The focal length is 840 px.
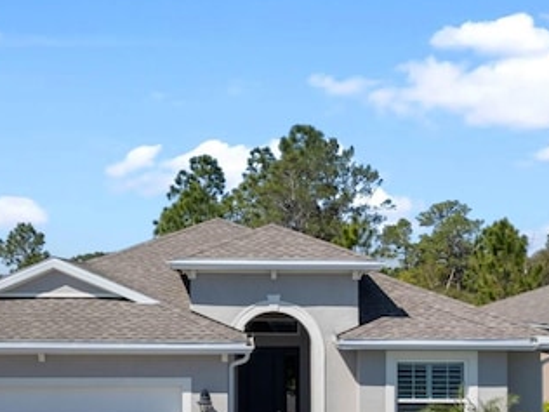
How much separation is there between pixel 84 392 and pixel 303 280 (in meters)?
4.42

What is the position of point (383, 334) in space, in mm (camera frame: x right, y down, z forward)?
(1865, 2223, 14580)

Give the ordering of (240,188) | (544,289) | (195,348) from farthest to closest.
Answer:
(240,188)
(544,289)
(195,348)

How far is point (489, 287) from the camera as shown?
30.8 m

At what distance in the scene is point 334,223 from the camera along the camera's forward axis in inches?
1906

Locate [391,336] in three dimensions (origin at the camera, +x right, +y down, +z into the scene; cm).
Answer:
(200, 224, 1450)

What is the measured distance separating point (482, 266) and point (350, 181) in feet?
60.6

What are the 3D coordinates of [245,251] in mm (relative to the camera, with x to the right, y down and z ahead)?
(-522, 821, 15222)

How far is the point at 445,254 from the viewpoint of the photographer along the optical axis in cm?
5344

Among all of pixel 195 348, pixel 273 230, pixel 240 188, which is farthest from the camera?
pixel 240 188

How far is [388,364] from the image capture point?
1464 cm

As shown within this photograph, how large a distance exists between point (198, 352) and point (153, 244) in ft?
22.3

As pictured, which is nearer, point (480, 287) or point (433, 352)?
point (433, 352)

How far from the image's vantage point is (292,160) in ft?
157

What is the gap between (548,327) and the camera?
72.3ft

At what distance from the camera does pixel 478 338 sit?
47.5 ft

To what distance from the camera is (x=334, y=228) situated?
47.8 m

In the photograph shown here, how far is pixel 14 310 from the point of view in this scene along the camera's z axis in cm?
1411

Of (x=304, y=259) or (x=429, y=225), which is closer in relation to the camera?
(x=304, y=259)

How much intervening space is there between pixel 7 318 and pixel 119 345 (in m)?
2.21

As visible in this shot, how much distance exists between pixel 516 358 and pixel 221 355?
18.1 feet

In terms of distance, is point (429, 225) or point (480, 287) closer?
point (480, 287)

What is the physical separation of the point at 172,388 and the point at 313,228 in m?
34.6
